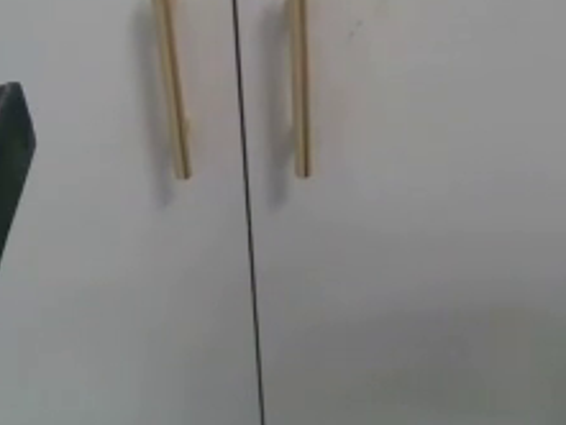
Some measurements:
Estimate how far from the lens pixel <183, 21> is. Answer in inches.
18.9 inches.
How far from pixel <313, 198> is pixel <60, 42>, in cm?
19.8 centimetres.
